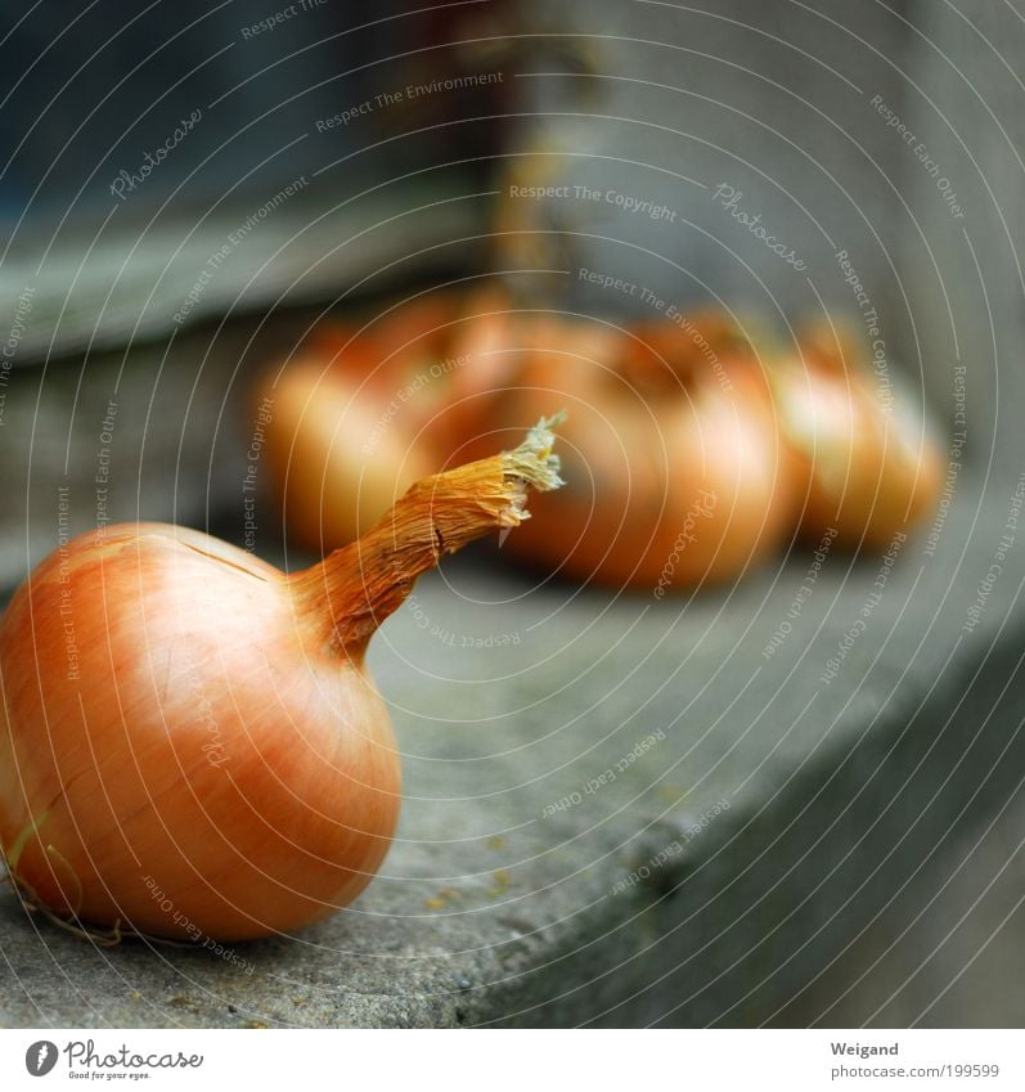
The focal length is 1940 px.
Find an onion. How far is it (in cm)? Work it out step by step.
Location: (650, 450)
Edges: (508, 319), (760, 558)
Size in the image = √((760 - 508)² + (558 - 319)²) = 347 px
Physical size ≈ 8.0 cm
Distance from the camera = focal length × physical size / size in the image = 1940 × 8.0 / 347 = 44.7 cm
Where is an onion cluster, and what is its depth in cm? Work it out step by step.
Location: (630, 434)
Edges: (260, 392), (939, 464)
Size in the image = √((939 - 260)² + (464 - 392)²) = 683 px
Physical size ≈ 15.9 cm
Distance from the camera = focal length × physical size / size in the image = 1940 × 15.9 / 683 = 45.2 cm
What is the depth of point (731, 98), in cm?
49.6
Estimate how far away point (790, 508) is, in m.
0.471
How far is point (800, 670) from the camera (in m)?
0.436
